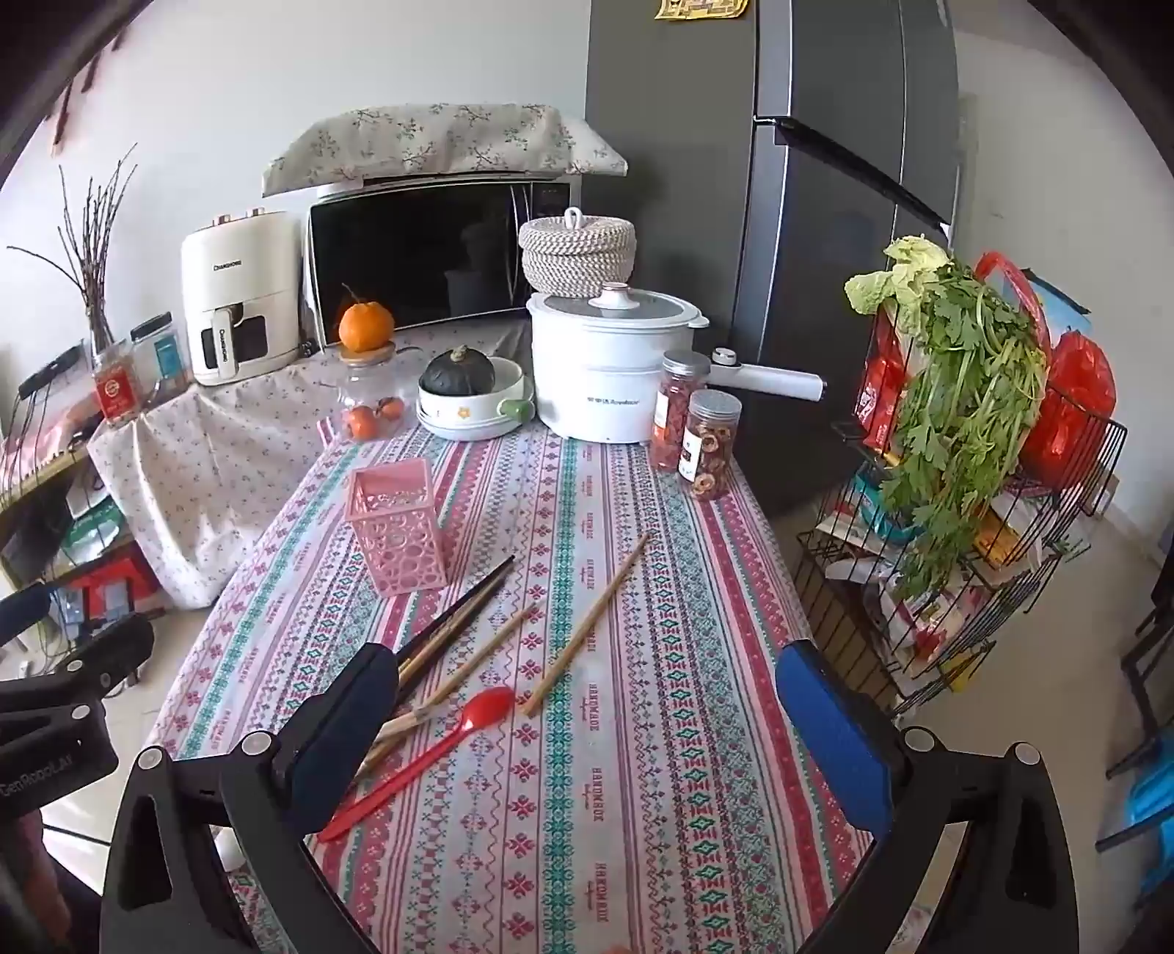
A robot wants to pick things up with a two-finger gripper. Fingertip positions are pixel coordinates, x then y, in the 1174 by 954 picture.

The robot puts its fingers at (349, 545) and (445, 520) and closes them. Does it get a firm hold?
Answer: Yes

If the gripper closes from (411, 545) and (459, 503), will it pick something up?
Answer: No

